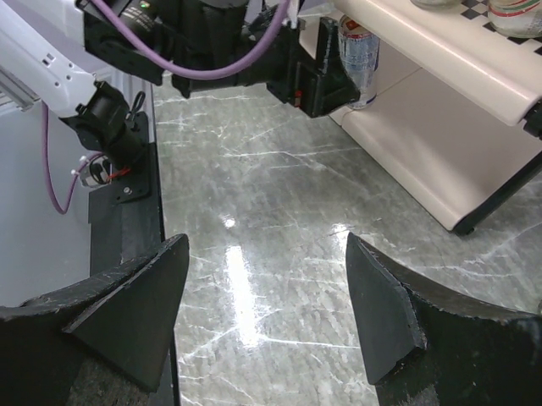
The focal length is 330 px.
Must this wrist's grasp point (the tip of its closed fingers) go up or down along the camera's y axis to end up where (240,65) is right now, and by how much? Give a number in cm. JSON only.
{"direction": "up", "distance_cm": 14.6}

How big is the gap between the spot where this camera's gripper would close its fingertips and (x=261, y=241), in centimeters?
33.2

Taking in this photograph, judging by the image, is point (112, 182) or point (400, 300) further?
point (112, 182)

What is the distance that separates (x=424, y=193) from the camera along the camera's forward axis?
0.439 meters

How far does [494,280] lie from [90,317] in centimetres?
44.5

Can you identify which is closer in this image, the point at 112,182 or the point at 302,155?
the point at 302,155

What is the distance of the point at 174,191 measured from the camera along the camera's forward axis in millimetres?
554

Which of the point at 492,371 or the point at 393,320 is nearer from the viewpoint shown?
the point at 492,371

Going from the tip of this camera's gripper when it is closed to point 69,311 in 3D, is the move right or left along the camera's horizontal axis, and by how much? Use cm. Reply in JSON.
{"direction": "left", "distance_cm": 3.7}

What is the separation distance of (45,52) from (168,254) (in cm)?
43.9

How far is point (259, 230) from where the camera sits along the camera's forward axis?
0.488m

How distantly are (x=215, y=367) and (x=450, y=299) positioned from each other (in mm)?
398

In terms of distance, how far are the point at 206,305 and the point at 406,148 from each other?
355 mm

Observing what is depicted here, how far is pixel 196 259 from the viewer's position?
19.15 inches

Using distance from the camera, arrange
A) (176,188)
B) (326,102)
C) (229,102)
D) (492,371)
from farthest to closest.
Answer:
(229,102), (176,188), (326,102), (492,371)

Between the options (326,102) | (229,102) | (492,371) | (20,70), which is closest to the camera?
(492,371)

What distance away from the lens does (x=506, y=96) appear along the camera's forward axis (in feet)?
0.806

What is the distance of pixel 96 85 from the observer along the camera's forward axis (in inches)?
18.73

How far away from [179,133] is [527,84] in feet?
1.717

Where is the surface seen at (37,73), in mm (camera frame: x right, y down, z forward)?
(-301, -161, 414)

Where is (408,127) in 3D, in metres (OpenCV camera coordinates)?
(0.194, -0.109, 0.490)

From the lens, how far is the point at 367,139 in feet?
1.641

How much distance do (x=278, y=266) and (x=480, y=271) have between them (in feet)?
0.827

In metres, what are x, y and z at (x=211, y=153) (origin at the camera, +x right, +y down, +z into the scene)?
(-0.114, -0.082, 0.576)

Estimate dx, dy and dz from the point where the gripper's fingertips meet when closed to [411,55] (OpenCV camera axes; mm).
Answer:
(129, -153, 156)

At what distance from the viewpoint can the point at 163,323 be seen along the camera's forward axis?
4.61 inches

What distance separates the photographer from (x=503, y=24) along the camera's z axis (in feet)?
0.873
